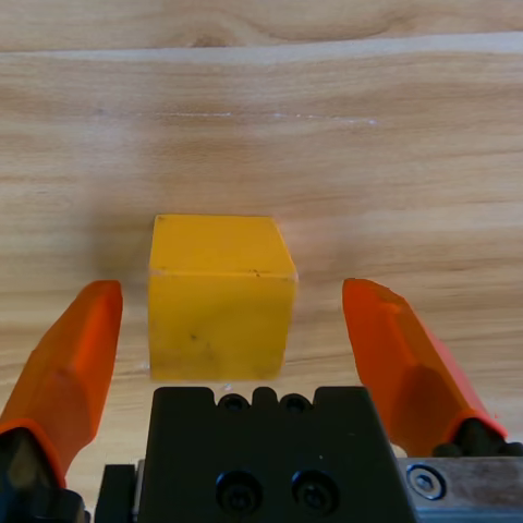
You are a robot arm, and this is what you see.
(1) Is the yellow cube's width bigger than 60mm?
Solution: No.
